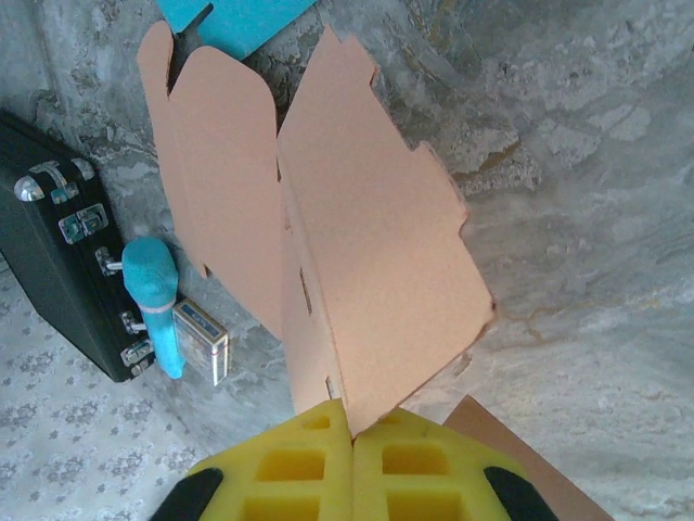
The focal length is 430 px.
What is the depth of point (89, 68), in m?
0.308
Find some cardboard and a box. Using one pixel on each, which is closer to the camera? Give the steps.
Cardboard: pixel (215, 124), depth ~ 24.1 cm
Box: pixel (201, 335), depth ~ 40.3 cm
Comparison: 24.1 < 40.3
Answer: cardboard
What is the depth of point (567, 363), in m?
0.198
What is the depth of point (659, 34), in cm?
12.0
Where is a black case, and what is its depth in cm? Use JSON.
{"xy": [61, 239], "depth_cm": 38.1}
